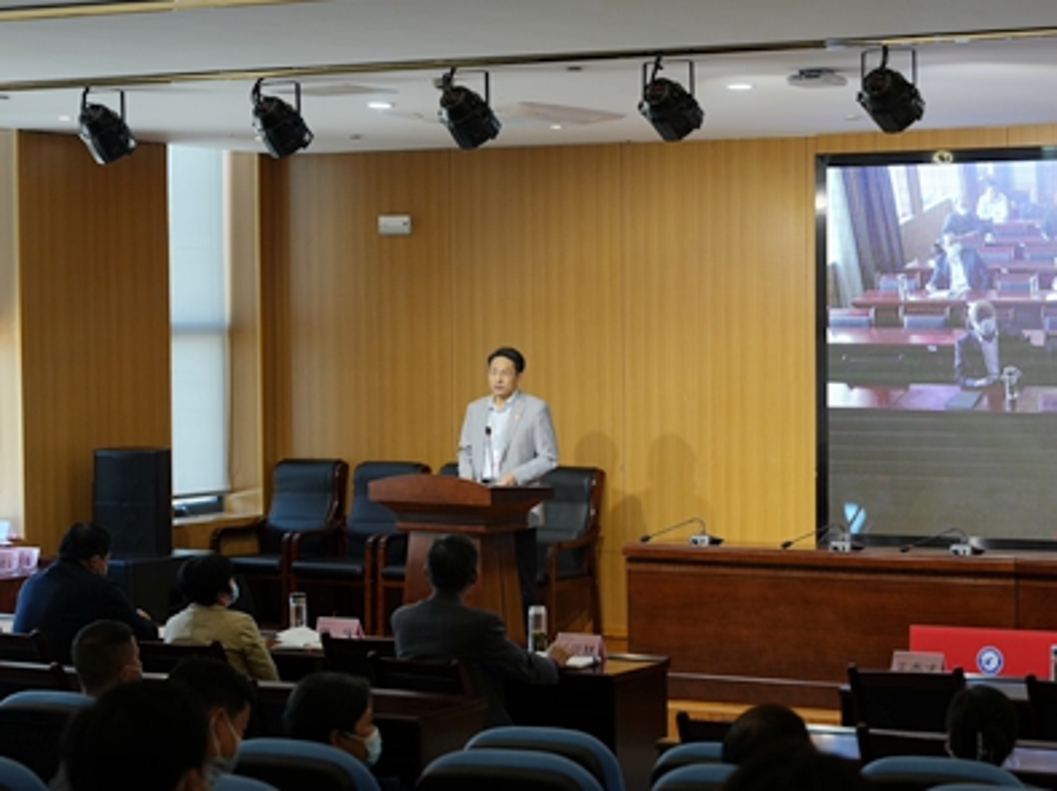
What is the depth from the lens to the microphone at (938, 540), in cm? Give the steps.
Edges: (906, 538), (984, 544)
Physical size across the line of sight ≈ 37.3 cm
Apparent size = sqrt((984 - 906)^2 + (544 - 538)^2) = 78 px
Focal length ≈ 2540 px
Depth = focal length * physical size / apparent size = 2540 * 37.3 / 78 = 1214.6 cm
